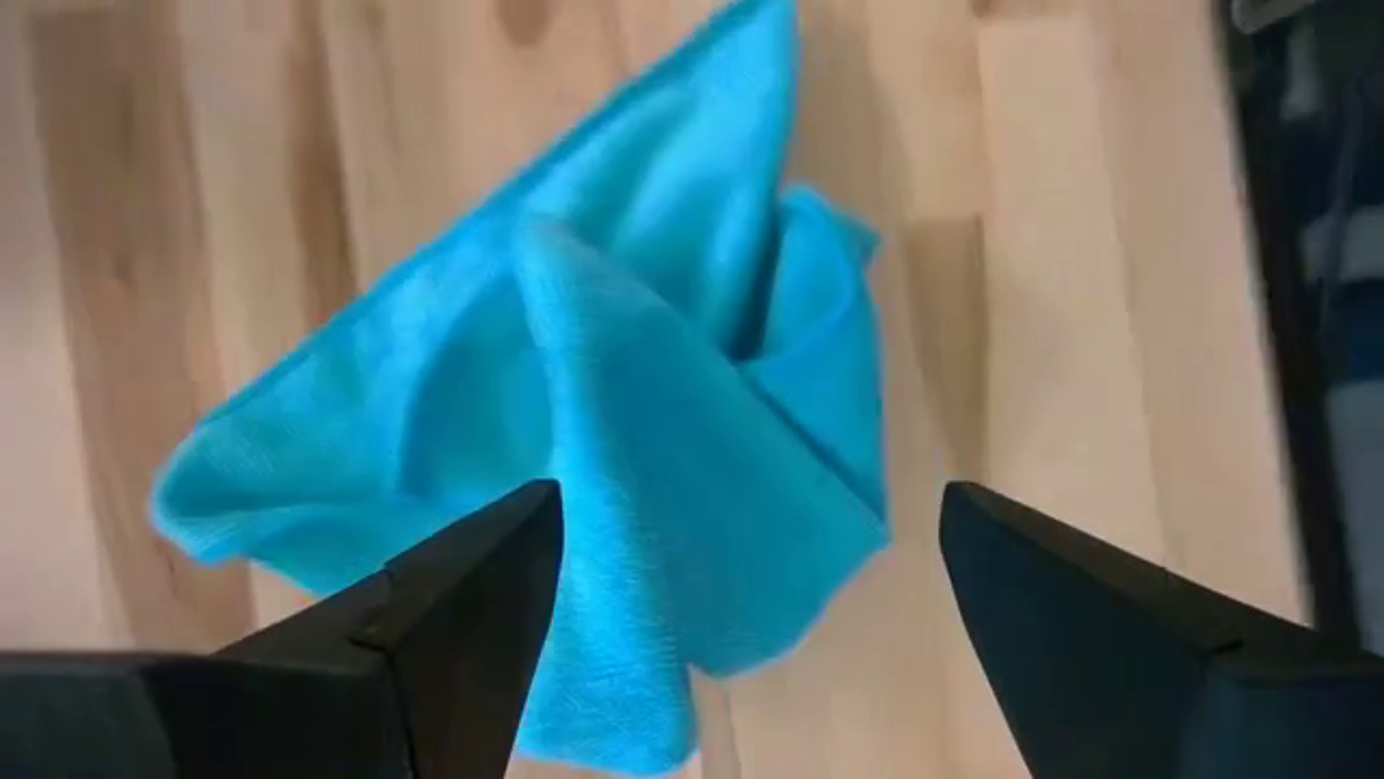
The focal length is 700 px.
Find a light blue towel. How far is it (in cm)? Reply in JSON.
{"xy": [617, 345], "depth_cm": 17.8}
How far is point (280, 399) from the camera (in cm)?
21.7
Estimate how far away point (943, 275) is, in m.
0.248
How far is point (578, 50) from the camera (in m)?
0.235
